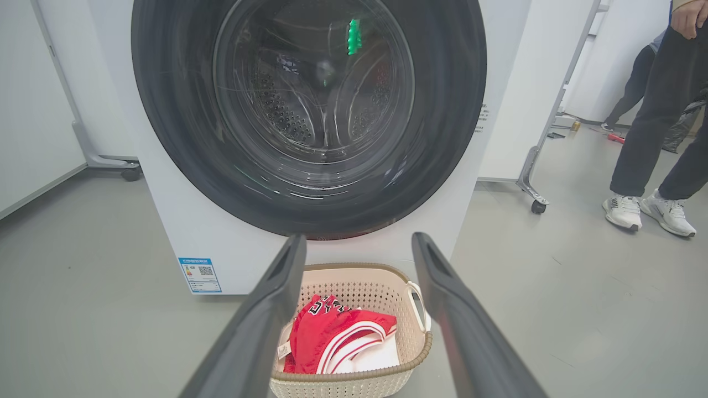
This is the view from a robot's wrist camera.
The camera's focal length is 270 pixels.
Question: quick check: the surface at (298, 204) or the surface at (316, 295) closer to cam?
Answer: the surface at (298, 204)

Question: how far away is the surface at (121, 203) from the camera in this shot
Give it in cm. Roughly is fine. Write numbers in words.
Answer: seventy-eight centimetres

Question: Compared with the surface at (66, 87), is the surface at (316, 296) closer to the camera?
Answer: yes

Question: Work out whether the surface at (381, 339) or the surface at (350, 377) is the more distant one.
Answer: the surface at (381, 339)

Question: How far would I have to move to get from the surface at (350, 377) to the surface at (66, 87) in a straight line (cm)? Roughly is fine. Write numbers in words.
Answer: one hundred nine centimetres

